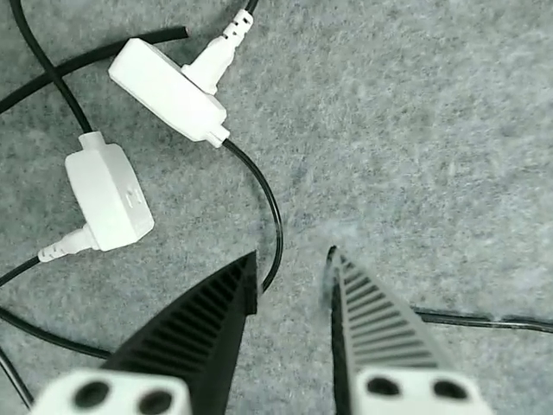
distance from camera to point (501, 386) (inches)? 8.5 inches
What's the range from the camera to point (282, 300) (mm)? 216 millimeters
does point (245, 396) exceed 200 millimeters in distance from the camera Yes
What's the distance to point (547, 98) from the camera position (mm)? 175 millimeters
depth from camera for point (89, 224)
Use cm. 18.4 centimeters
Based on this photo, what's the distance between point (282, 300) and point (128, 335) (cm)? 9.5 centimeters
